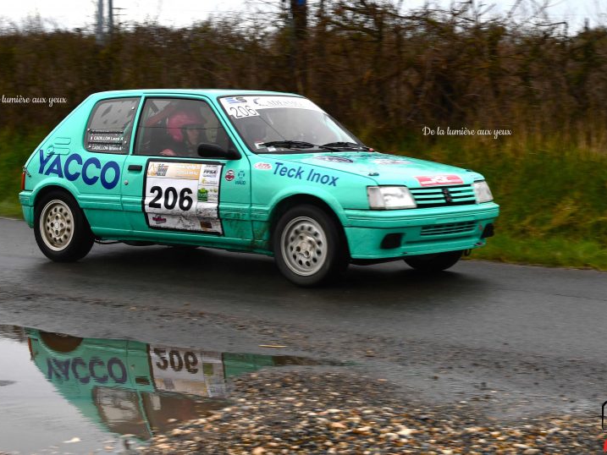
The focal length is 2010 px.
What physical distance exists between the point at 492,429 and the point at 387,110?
75.3 feet

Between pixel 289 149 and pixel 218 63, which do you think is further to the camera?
pixel 218 63

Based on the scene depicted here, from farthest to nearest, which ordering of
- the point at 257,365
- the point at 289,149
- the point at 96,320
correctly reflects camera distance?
the point at 289,149, the point at 96,320, the point at 257,365

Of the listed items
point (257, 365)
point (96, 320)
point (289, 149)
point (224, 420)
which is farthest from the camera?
point (289, 149)

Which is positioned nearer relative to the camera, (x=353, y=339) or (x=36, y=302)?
(x=353, y=339)

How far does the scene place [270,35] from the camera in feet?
111

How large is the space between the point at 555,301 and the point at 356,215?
5.76ft

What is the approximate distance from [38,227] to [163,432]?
38.4 feet

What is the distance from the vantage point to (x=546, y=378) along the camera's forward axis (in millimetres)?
11282

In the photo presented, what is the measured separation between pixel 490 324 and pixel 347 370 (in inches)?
117

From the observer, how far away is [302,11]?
107 ft

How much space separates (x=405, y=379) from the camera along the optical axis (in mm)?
11218

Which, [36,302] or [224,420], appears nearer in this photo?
[224,420]

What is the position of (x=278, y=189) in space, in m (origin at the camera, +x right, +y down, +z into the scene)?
(-0.21, -0.32, 17.29)

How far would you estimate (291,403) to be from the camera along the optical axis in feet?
33.1

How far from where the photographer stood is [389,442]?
889 centimetres

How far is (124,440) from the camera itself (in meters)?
9.10

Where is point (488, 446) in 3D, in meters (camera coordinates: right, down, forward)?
(0.81, 0.96, 8.78)

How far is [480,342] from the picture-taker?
13177 millimetres

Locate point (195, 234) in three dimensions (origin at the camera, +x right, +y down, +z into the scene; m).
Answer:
(-0.99, 0.07, 18.49)

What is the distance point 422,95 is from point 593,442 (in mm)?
22491

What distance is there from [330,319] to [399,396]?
4.29 metres

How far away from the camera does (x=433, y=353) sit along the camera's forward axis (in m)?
12.6
